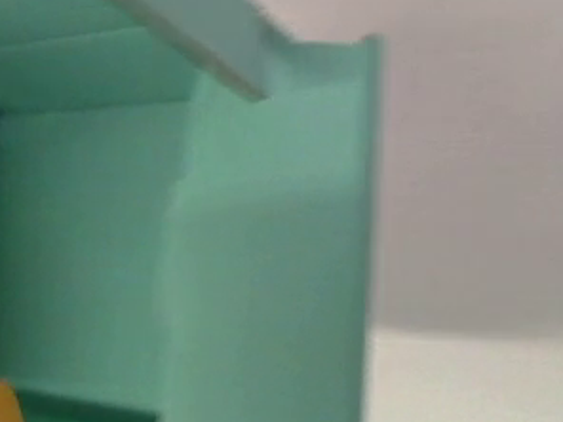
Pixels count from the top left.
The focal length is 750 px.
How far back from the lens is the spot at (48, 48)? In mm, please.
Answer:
Approx. 198 millimetres
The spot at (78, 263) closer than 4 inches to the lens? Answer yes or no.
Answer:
No
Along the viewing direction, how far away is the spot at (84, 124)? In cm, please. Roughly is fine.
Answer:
Approx. 24 centimetres
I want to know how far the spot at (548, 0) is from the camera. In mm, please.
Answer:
Approx. 314 millimetres
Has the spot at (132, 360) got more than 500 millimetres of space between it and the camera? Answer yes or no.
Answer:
No
